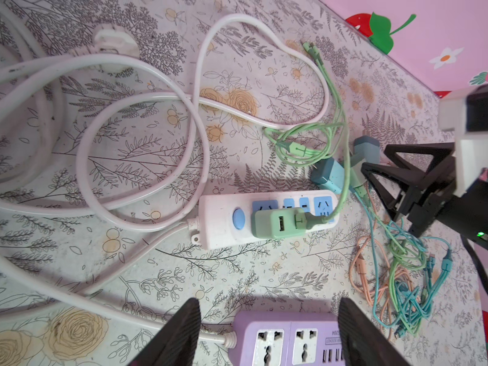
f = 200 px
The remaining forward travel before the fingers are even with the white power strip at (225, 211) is 0.113 metres.
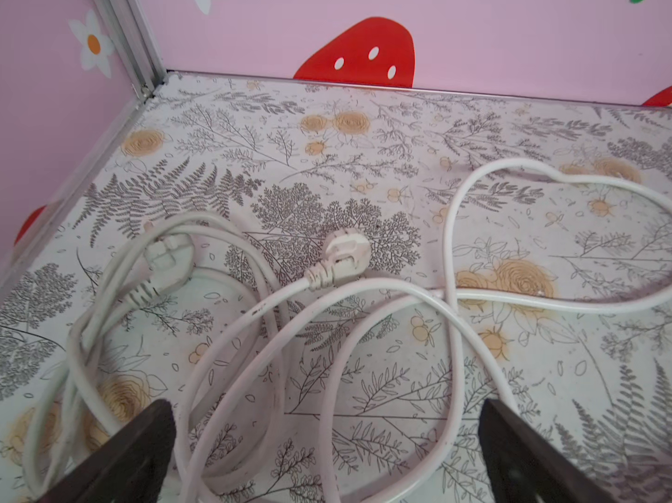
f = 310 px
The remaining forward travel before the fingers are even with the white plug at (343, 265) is 0.104 metres.
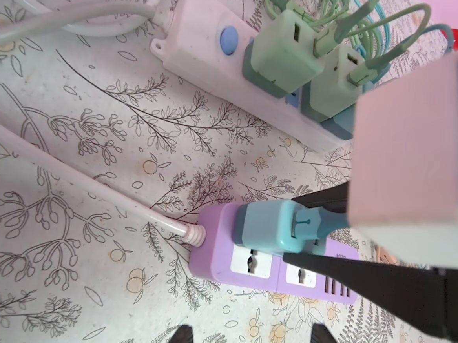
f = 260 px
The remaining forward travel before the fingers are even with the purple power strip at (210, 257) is 0.064 metres.
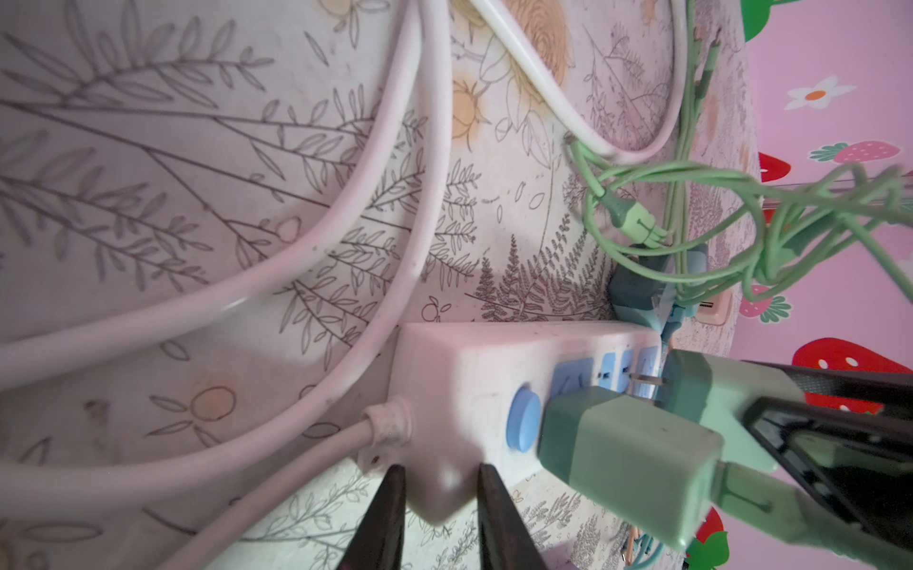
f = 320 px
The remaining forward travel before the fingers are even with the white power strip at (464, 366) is 0.005 metres.
